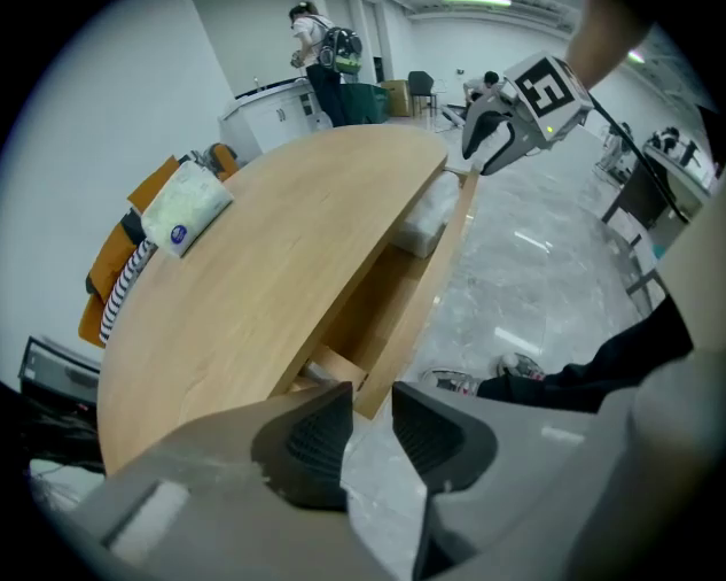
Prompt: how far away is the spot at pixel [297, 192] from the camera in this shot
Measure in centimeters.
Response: ~19.3cm

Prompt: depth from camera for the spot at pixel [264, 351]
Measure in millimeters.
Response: ~97mm

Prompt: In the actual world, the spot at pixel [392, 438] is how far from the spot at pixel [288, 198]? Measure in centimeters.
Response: ~58.0cm

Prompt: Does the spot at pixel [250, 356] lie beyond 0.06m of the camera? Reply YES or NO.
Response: YES

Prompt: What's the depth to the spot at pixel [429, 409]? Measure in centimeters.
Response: ~6.6cm

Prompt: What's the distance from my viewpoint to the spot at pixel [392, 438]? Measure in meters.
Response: ~0.383m

